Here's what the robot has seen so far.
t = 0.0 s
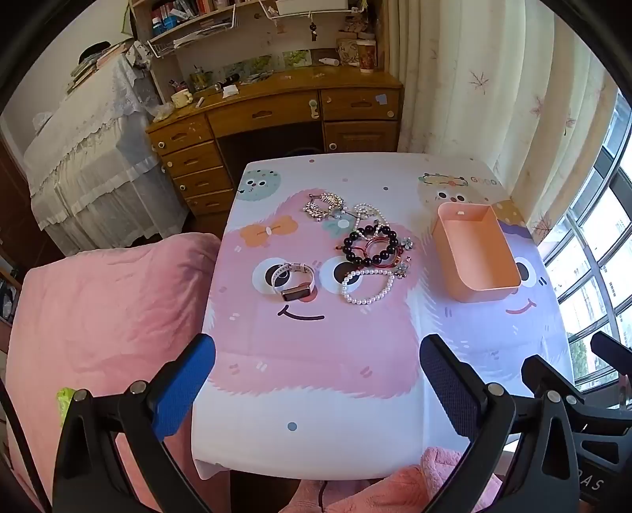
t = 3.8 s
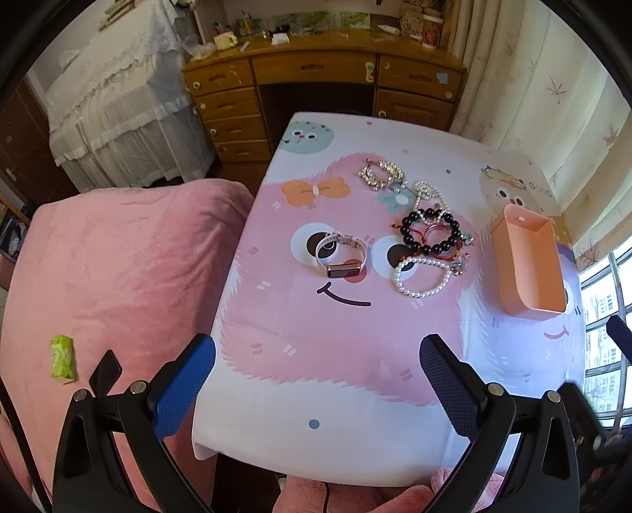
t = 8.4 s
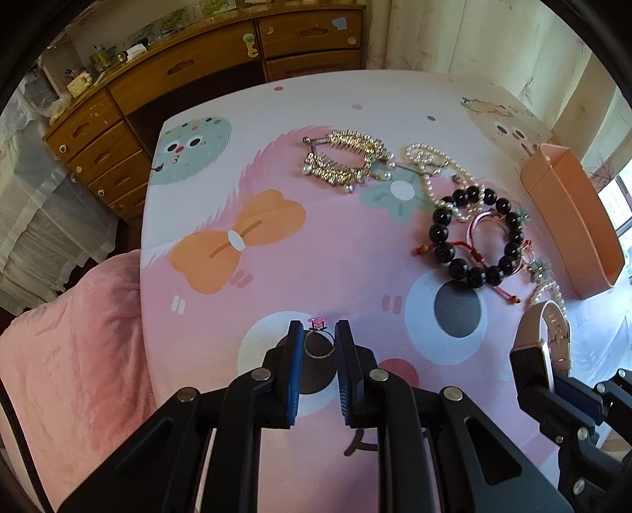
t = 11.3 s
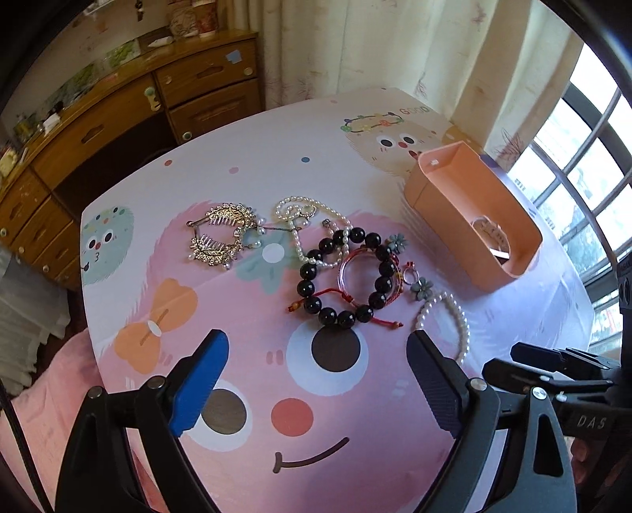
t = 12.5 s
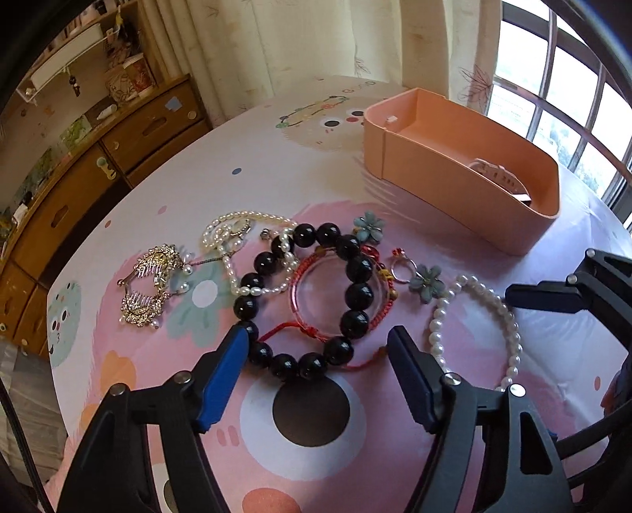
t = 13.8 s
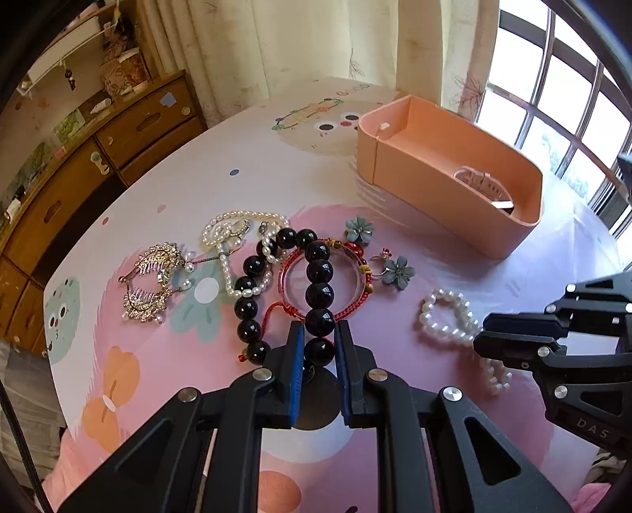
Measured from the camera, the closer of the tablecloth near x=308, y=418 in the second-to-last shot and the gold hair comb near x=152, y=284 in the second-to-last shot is the tablecloth.
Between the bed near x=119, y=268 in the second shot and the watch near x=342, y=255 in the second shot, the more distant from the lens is the bed.
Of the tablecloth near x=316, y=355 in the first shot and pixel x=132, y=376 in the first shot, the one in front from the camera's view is the tablecloth near x=316, y=355 in the first shot.
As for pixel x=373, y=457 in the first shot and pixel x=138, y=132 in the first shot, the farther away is pixel x=138, y=132 in the first shot.
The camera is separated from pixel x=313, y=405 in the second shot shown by 254 millimetres.
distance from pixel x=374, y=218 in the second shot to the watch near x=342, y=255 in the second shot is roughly 79 millimetres
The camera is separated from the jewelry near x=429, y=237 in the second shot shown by 331 millimetres.
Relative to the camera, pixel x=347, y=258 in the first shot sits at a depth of 389 millimetres.
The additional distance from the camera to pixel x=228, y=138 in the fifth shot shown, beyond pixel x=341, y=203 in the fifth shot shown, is 92 millimetres.
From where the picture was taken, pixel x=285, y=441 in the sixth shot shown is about 114 millimetres away.
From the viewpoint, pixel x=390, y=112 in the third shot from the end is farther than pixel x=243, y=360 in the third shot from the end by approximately 171 millimetres.
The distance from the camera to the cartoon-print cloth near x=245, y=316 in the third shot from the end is 203 millimetres.
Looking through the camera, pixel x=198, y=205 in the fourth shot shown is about 248 millimetres away.
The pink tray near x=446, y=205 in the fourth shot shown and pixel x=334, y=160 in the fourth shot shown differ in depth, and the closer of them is the pink tray near x=446, y=205 in the fourth shot shown.
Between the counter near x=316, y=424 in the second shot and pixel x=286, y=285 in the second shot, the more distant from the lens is pixel x=286, y=285 in the second shot.
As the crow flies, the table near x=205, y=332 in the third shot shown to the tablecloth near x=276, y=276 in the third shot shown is 64 millimetres.
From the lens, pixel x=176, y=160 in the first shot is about 1005 millimetres away.
